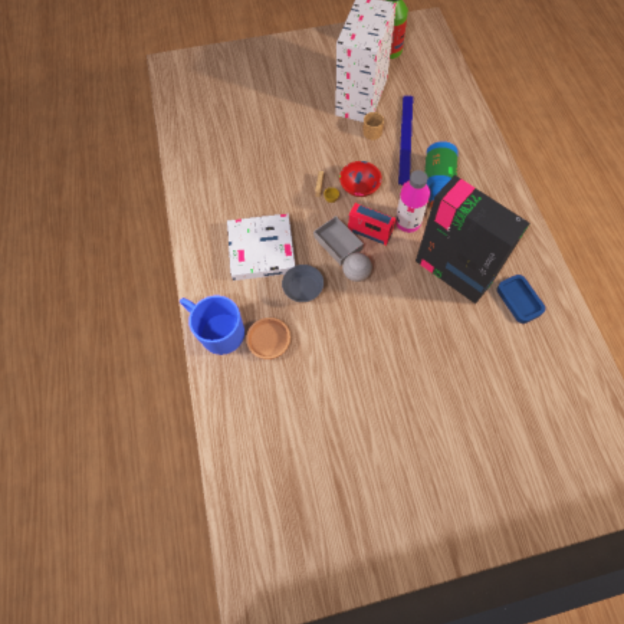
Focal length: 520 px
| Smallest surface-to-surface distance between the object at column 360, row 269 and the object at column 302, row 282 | 0.04 m |
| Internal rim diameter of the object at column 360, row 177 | 0.08 m |
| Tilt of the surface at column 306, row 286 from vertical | 89° |
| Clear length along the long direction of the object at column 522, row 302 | 0.07 m |
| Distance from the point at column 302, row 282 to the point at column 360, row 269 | 0.11 m |
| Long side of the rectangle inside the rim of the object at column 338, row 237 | 0.08 m |
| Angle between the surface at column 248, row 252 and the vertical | 90° |
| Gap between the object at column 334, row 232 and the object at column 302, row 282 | 0.05 m |
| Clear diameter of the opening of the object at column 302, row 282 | 0.07 m |
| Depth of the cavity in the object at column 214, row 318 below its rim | 0.07 m |
